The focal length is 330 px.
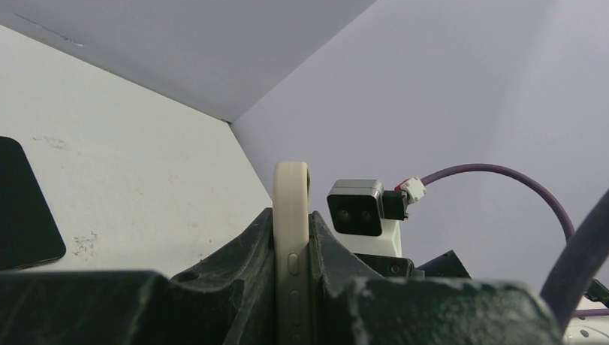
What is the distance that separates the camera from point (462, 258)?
2.369 feet

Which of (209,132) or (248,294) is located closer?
(248,294)

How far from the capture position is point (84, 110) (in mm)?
477

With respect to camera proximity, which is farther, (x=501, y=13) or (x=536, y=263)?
(x=501, y=13)

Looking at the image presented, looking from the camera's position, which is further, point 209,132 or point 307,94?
point 307,94

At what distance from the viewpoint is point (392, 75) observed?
0.834m

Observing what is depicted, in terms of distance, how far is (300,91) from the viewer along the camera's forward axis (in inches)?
36.43

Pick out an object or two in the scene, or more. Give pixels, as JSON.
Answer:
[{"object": "purple cable", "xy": [508, 171]}]

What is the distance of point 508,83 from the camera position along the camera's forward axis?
736mm

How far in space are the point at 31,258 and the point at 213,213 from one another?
312 millimetres

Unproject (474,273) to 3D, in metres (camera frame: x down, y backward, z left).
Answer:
(0.223, -0.710, -0.378)

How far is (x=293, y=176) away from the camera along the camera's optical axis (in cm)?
11.2

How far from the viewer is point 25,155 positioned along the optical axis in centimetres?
34.5

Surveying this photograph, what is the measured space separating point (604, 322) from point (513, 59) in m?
0.601

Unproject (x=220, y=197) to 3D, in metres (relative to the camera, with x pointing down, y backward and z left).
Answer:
(0.050, -0.646, 0.167)

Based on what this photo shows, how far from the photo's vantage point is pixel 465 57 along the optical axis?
30.56 inches

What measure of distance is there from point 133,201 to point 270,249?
408 mm

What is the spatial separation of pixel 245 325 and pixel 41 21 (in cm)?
64.6
